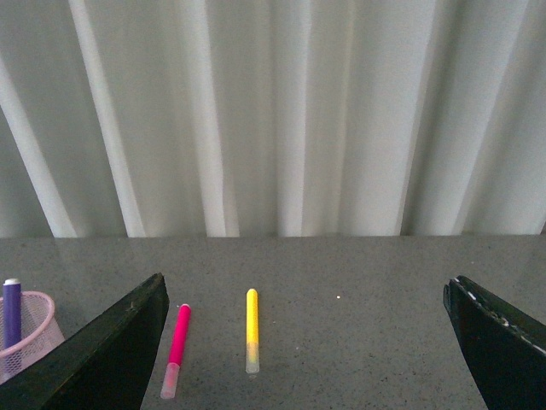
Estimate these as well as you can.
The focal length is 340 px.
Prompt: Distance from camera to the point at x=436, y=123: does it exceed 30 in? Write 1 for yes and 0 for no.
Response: 0

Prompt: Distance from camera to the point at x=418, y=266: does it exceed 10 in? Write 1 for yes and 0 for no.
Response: 1

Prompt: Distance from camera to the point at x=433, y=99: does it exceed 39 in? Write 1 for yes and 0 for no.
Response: 0

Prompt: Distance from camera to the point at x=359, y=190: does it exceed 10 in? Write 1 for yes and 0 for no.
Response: 1

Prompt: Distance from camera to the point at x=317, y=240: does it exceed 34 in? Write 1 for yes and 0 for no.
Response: 0

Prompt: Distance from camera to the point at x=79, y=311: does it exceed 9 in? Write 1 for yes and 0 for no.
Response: 1

